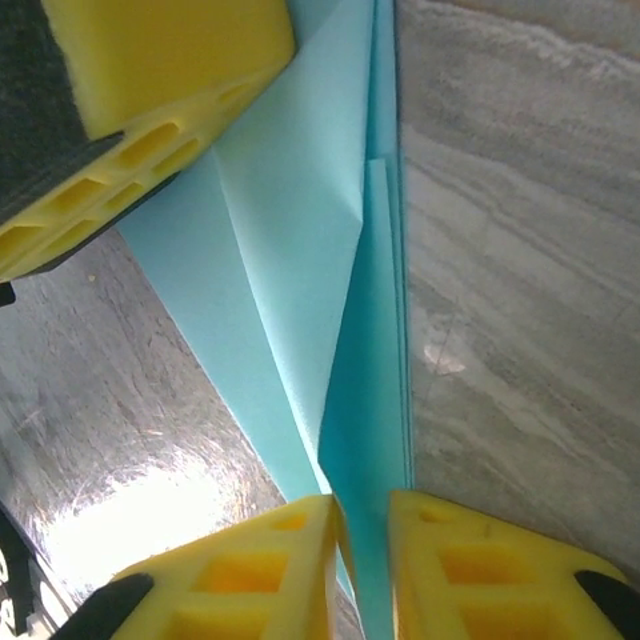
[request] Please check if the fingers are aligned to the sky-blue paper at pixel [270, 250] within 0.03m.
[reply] no
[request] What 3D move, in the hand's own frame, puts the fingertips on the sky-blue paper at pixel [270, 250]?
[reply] left 0.018m, then up 0.042m, then forward 0.024m
